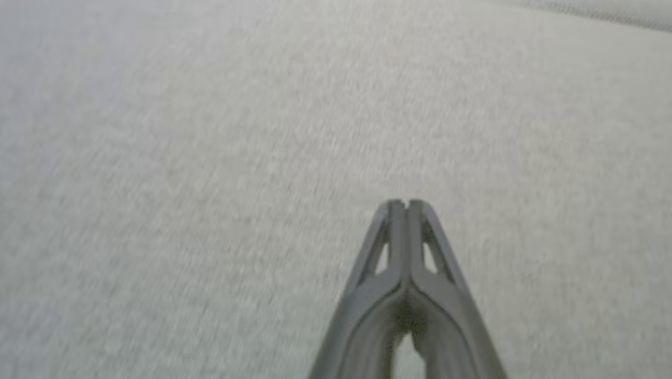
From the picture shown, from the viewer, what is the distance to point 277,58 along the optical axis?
0.28 metres

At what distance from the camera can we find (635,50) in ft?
1.05

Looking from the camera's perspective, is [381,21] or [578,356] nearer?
[578,356]

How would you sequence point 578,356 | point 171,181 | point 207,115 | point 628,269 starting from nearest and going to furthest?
1. point 578,356
2. point 628,269
3. point 171,181
4. point 207,115

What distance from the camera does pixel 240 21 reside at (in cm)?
31.7

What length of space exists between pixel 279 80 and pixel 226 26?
0.08m

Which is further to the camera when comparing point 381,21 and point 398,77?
point 381,21

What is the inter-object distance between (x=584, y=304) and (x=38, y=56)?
311 millimetres

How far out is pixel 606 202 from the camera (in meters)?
0.20

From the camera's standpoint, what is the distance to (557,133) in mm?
231

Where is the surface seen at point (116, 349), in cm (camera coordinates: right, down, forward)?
(-6.9, 5.1, 15.7)

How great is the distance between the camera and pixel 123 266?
0.18m

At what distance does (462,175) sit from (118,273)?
0.14 metres

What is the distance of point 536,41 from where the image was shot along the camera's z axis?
320 millimetres

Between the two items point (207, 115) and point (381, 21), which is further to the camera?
point (381, 21)

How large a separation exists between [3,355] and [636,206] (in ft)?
0.82

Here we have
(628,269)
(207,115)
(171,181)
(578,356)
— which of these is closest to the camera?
(578,356)

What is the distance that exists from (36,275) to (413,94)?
188mm

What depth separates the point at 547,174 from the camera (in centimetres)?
20.9

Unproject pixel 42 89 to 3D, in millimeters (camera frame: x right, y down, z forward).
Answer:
(-150, -52, 253)

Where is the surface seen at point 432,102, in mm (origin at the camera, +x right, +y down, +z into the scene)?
(54, -49, 248)

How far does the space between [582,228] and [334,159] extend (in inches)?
4.56

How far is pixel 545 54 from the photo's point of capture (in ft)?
0.99
